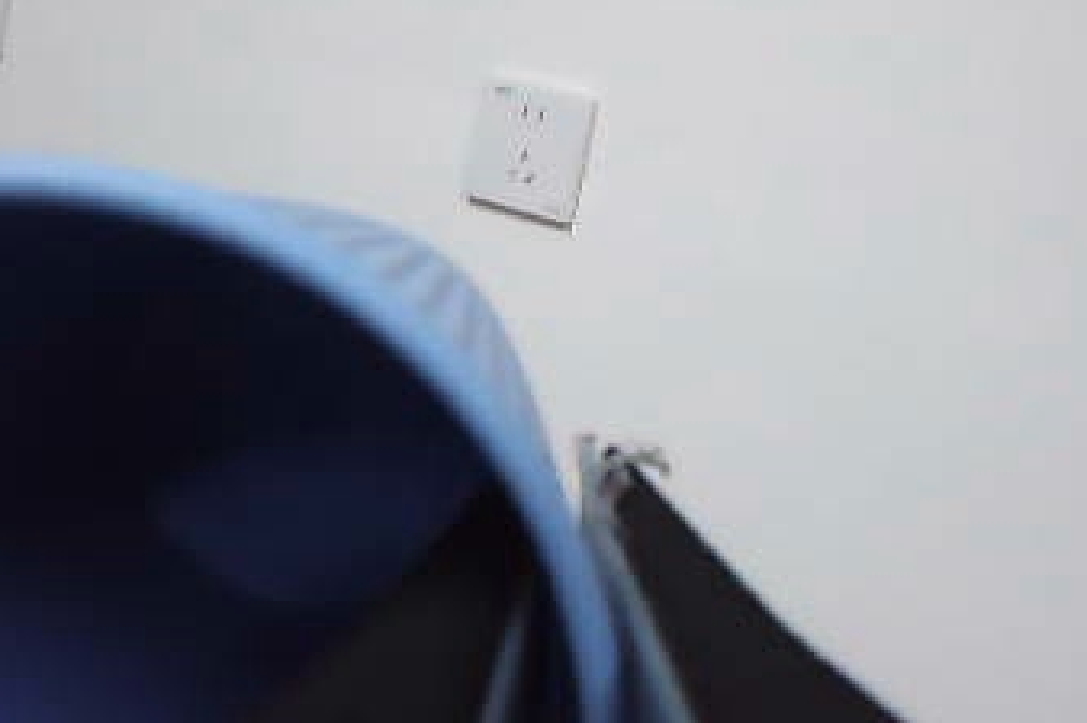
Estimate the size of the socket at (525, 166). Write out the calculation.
Real size ≈ 9.1 cm
Endpoints: (514, 217), (545, 82)
Size in pixels = √((545 − 514)² + (217 − 82)²) = 139 px
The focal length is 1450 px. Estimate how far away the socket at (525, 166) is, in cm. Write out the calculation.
Depth = focal length × real size ÷ size in pixels = 1450 × 9.1 ÷ 139 = 94.9 cm
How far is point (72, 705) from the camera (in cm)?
15.9
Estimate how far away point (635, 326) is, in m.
0.923
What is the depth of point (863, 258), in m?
0.861
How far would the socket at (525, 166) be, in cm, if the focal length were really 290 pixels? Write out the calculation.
Depth = focal length × real size ÷ size in pixels = 290 × 9.1 ÷ 139 = 19.0 cm
